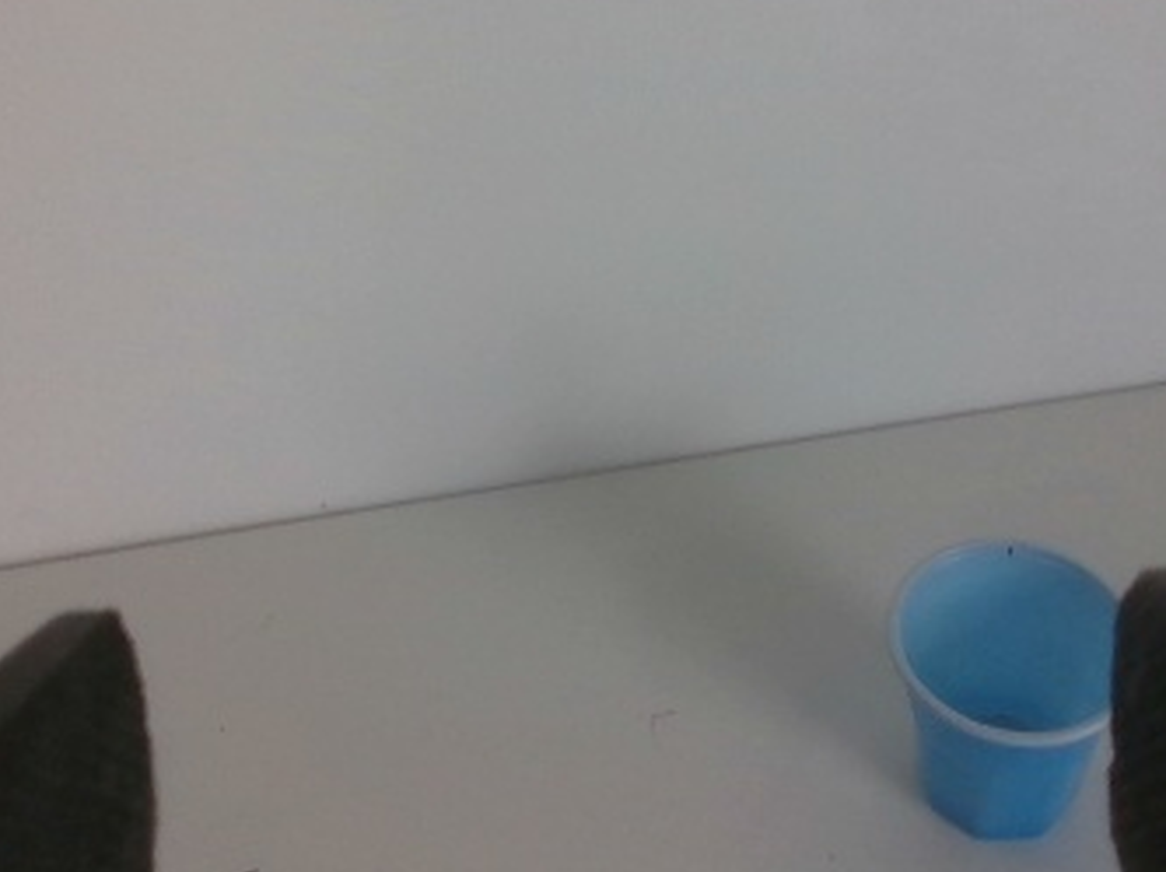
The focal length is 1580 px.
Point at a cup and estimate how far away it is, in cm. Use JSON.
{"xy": [1006, 695], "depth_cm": 50.9}
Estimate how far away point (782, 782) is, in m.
0.53
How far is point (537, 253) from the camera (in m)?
0.57
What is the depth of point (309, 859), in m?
0.52
